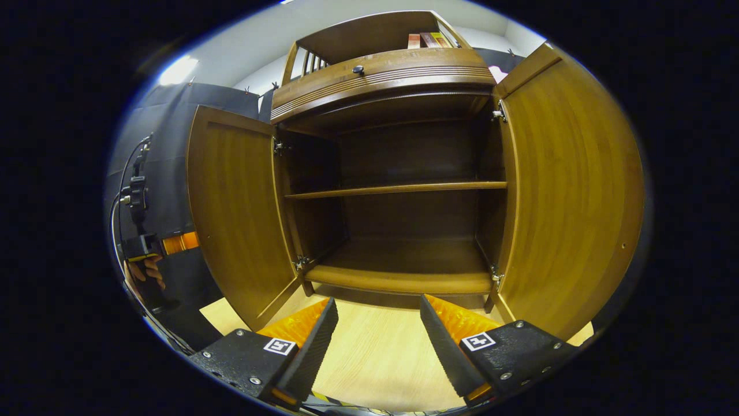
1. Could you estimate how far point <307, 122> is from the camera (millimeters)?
Around 442 mm.
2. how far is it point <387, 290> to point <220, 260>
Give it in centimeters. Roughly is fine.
Just about 41 cm.
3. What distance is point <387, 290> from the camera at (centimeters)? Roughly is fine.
Approximately 44 cm.
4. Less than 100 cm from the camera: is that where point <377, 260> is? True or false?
True.
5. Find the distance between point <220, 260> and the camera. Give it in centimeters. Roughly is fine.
That's 27 cm.
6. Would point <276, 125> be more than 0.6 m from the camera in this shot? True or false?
False.
